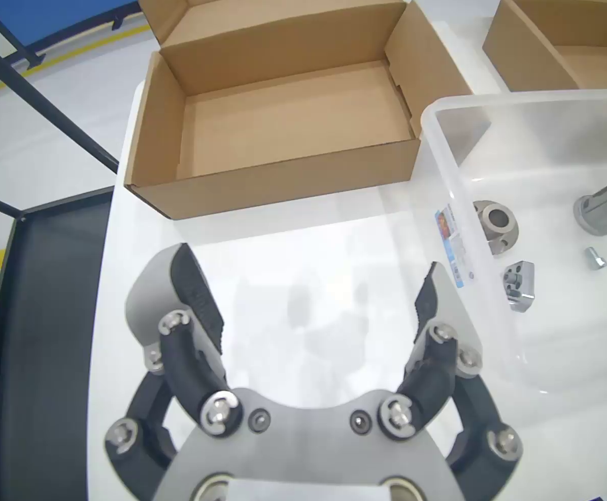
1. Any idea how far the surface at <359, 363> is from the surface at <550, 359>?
Approx. 163 millimeters.
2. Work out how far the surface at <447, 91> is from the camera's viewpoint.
Approx. 236 millimeters.
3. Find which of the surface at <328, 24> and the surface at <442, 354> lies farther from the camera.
The surface at <328, 24>.
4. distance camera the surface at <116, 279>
Approx. 247 millimeters.
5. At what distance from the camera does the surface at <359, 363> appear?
Approx. 204 millimeters.
